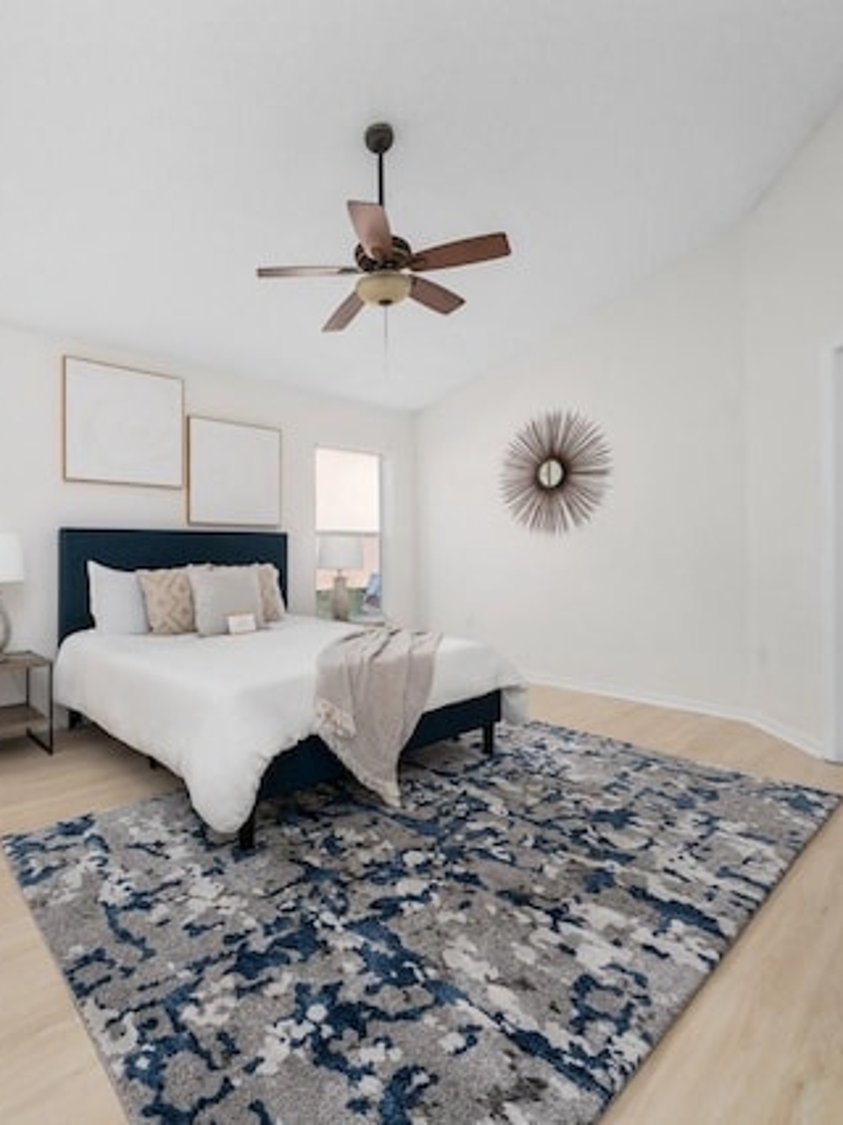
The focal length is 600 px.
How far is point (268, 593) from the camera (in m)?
4.027
